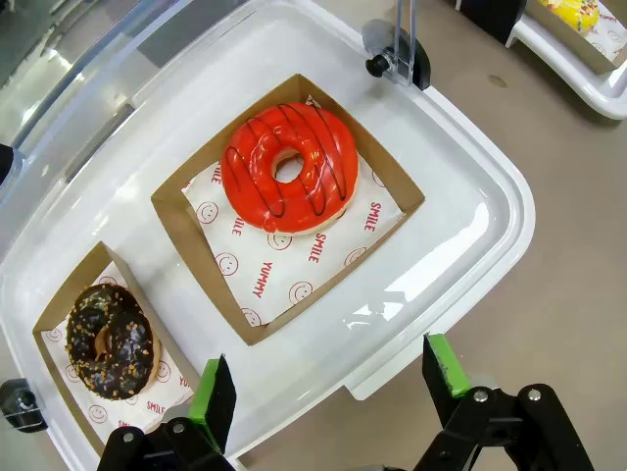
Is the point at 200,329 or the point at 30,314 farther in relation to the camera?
the point at 30,314

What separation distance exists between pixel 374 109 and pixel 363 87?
0.021 m

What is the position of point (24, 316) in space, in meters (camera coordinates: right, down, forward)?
(-0.295, 0.078, 0.272)

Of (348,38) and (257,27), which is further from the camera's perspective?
(257,27)

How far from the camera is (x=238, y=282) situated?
25.0 cm

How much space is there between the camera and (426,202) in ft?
0.774

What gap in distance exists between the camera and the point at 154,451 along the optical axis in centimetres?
8.3

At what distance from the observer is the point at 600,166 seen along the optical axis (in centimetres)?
22.1

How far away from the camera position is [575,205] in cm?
22.2

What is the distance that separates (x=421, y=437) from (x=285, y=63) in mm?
311

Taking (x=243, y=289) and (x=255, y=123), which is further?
(x=243, y=289)

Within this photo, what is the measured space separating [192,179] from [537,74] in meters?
0.305

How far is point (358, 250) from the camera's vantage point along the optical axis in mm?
240

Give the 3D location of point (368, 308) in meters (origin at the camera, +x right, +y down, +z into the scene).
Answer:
(0.038, 0.046, 0.233)

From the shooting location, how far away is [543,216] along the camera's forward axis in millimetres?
226

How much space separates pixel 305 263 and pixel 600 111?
26.9 centimetres

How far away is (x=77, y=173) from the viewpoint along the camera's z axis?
0.281 metres
